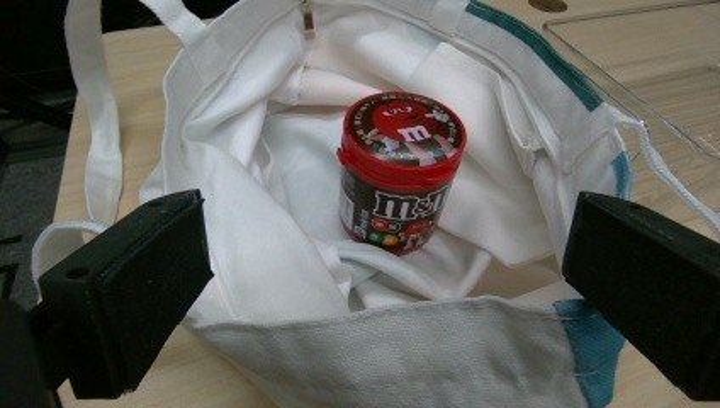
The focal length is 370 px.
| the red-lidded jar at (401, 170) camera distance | 6.8in |
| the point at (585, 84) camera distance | 7.5in |
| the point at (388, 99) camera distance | 8.0in |
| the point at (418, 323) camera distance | 4.3in |
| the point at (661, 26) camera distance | 17.8in |
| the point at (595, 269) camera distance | 3.2in |
